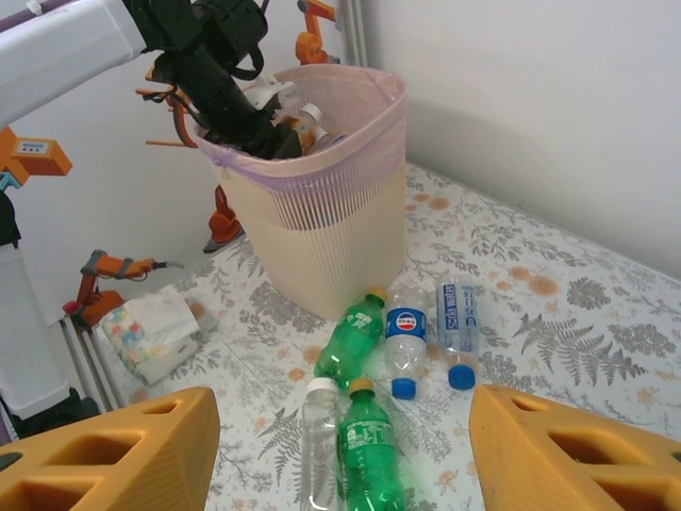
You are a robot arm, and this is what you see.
deeper object, the spot at pixel <430, 22> vs the tissue packet at <154, 331> ... spot at pixel <430, 22>
depth reading for the spot at pixel <27, 218> (millimeters) ... 653
distance camera to the spot at pixel <392, 249> (millimeters) ... 639
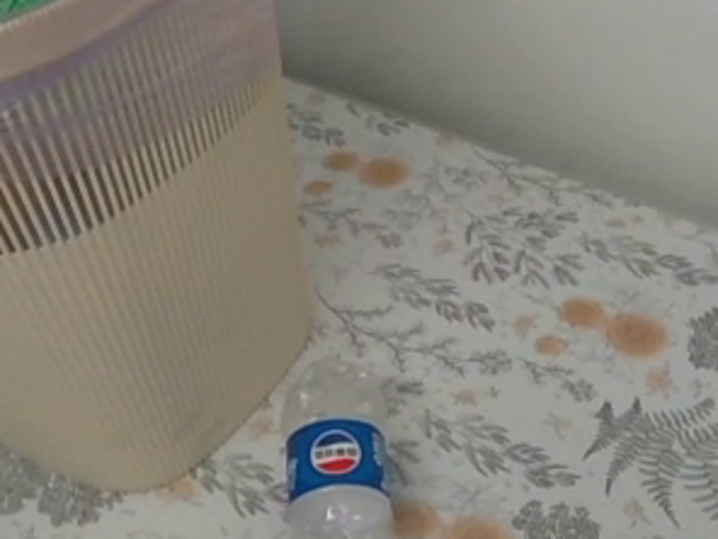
deeper object, the bin at <117, 265> vs the spot at pixel <146, 450> ... spot at pixel <146, 450>
depth reading for the spot at pixel <449, 460> (millimeters) ... 565
distance camera to the spot at pixel <396, 348> (millimeters) ... 641
